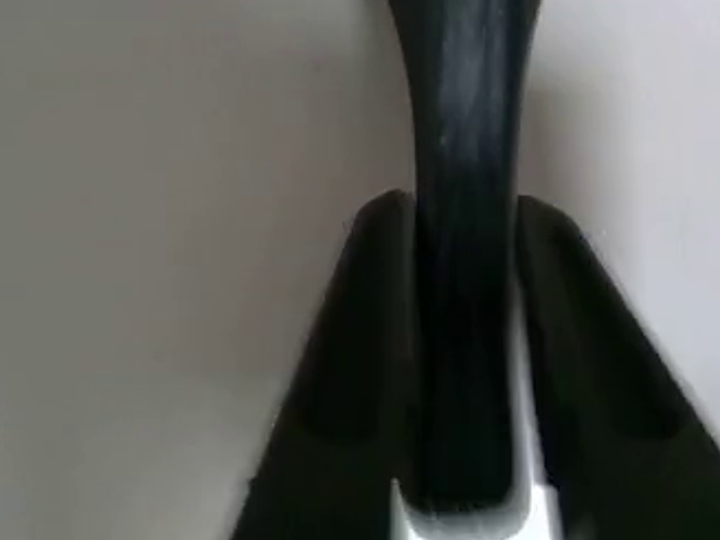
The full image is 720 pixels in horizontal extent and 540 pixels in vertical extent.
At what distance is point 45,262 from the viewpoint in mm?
160

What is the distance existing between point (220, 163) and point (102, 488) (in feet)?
0.257

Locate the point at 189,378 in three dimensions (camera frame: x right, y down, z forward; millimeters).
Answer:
(-38, 24, 165)

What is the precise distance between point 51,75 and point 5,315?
0.173 feet

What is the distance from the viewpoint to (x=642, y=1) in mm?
142

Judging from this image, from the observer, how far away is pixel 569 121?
0.483ft

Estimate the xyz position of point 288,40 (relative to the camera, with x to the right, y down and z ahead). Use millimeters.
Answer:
(-15, -49, 151)

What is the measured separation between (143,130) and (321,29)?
0.044m

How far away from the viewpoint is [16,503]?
168mm

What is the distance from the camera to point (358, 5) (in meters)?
0.147

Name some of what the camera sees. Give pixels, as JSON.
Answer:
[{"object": "spoon", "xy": [470, 130]}]

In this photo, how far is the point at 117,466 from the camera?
0.549 feet

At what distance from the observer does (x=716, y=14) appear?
0.465 feet

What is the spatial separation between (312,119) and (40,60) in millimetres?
58

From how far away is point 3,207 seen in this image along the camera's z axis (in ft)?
0.518
